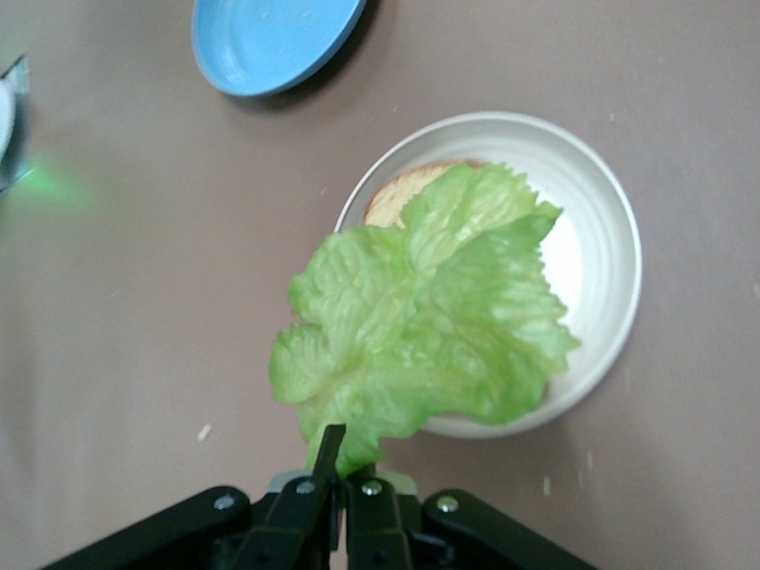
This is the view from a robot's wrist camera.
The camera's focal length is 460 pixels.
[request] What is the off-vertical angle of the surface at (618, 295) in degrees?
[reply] 51
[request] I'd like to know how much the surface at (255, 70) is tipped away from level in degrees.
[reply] 8
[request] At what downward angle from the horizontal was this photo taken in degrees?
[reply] 62
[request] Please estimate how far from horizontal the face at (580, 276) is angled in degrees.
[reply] 13
